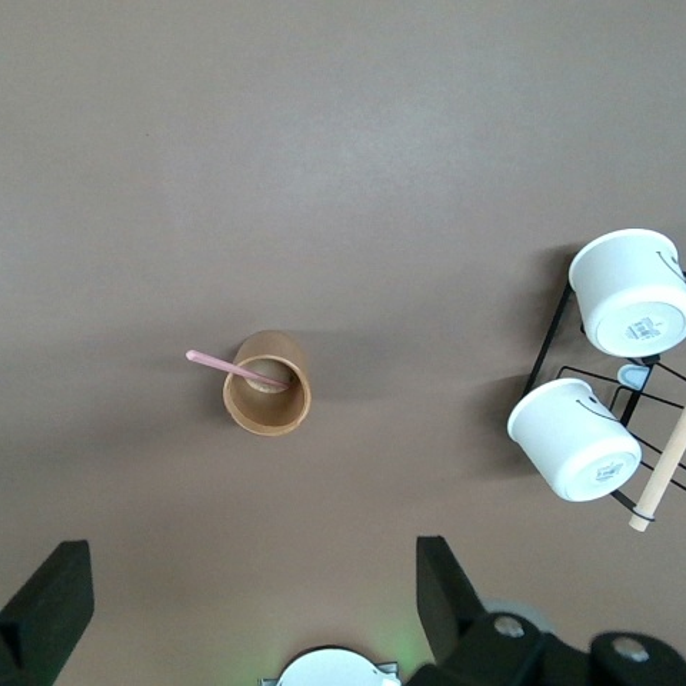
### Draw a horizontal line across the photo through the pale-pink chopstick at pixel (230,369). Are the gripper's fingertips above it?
no

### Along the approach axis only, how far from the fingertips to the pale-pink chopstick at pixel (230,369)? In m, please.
0.383 meters

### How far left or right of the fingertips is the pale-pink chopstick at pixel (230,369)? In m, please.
left by 0.046 meters

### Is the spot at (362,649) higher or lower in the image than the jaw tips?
lower

